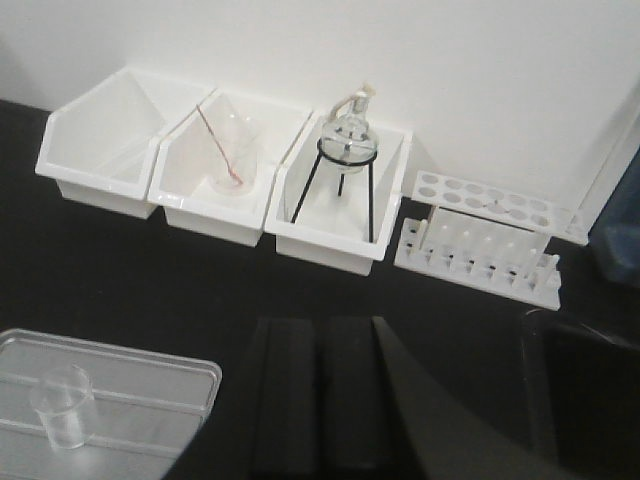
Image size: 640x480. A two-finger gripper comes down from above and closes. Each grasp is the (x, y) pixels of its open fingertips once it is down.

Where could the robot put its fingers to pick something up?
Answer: [[24, 421], [102, 386]]

